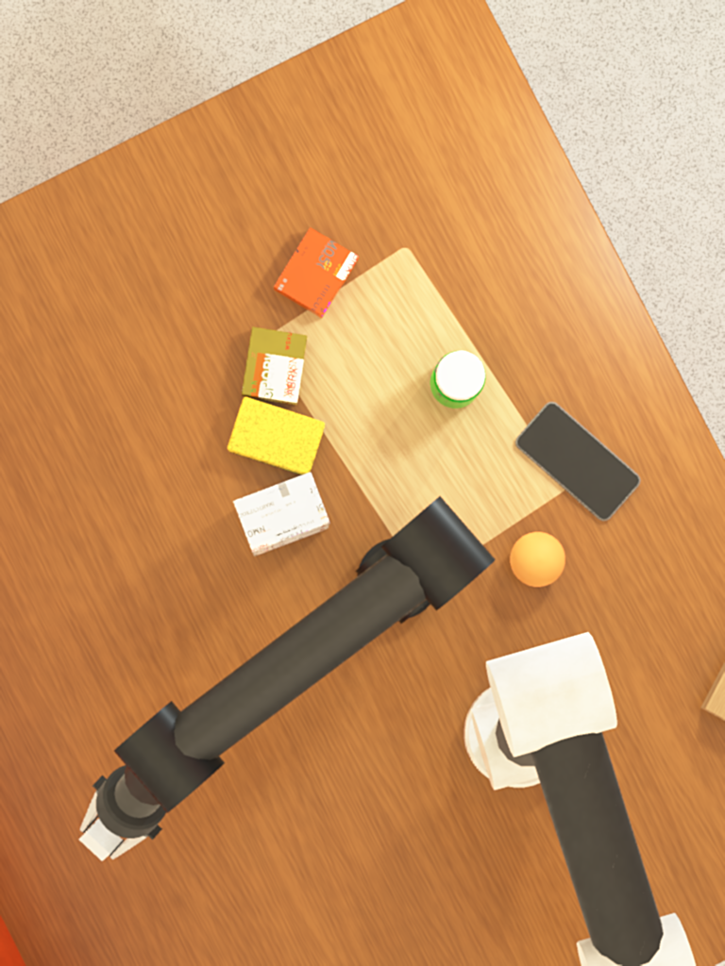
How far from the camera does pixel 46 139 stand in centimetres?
402.1

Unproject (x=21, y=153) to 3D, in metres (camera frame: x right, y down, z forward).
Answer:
(-0.522, -0.504, 4.018)

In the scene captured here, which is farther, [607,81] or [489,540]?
[607,81]

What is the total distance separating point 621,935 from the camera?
2683 mm

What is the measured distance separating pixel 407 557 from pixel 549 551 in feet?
2.21

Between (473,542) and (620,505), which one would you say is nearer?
(473,542)

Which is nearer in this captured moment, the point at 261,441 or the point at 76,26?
the point at 261,441

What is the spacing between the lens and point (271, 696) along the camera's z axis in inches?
101.43

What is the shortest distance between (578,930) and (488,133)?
98.8 cm

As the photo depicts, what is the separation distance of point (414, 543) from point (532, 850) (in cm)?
81.3

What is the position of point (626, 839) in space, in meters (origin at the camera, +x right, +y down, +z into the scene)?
(0.267, 0.360, 2.658)

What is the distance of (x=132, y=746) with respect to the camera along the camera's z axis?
8.527ft

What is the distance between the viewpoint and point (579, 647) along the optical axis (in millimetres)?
2597

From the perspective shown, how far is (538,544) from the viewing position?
317.3 cm

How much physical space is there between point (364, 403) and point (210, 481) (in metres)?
0.21

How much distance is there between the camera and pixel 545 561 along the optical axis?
10.395 feet

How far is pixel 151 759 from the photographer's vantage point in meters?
2.60
